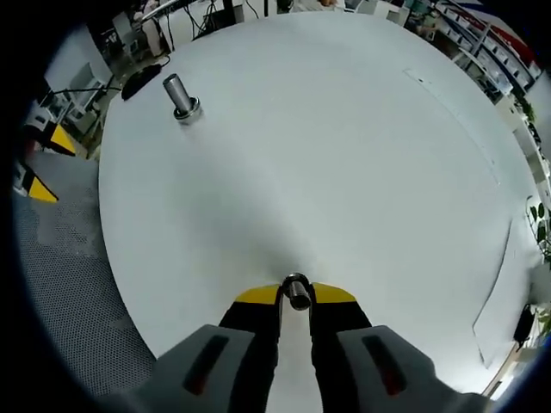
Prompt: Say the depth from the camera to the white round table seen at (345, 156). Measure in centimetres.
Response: 16.7 centimetres

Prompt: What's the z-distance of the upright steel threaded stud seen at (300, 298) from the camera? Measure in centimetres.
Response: 9.3 centimetres

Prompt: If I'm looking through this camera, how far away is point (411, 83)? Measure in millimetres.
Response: 216 millimetres

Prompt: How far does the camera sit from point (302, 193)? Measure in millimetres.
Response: 156 millimetres

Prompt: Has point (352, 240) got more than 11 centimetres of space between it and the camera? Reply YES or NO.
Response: YES

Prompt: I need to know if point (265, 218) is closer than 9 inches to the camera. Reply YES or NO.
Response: YES

